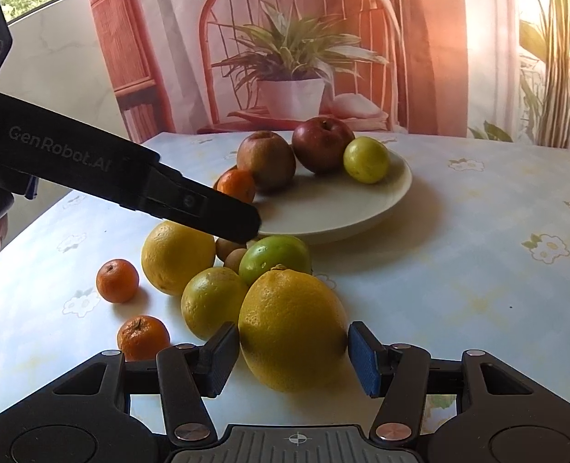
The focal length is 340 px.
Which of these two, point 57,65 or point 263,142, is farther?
point 57,65

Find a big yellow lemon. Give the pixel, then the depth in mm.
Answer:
(294, 328), 124 mm

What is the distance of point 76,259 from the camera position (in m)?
0.331

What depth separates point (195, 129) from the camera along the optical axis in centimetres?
76.9

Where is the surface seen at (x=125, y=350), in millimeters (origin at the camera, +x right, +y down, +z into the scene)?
(-100, 73, 188)

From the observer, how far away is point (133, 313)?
248mm

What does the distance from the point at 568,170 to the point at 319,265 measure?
0.352 meters

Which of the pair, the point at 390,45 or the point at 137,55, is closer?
the point at 390,45

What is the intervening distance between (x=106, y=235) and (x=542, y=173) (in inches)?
20.42

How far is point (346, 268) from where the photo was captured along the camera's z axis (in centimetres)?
24.9

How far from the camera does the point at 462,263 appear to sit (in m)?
0.228

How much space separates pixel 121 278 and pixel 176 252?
0.210 feet

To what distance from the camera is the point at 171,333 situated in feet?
0.736

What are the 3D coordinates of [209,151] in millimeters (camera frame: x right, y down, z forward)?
(-120, -127, 521)

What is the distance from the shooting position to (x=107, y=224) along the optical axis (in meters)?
0.382

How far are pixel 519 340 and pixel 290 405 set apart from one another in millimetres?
143

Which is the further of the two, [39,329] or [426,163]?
[426,163]

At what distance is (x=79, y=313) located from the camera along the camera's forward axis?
25.7cm
